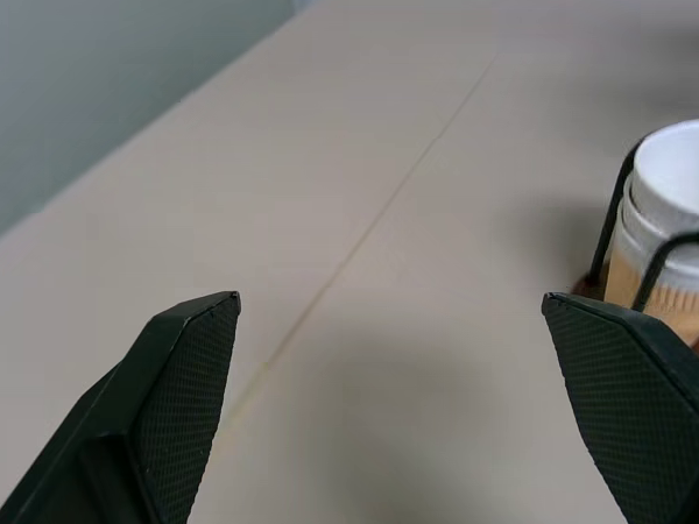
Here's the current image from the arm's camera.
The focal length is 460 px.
Between the cups @ (679, 222) and the point at (209, 410), the more distant from the lens is the cups @ (679, 222).
The distance between the lens and the point at (197, 342) is 0.077 meters.
The distance between the lens and the point at (200, 301) is 0.093 meters.
The z-distance from the camera to the point at (696, 412) is 0.060 meters.
The camera is separated from the point at (205, 419) by 0.081 meters.
The photo places the point at (192, 474) at a depth of 0.075 meters.
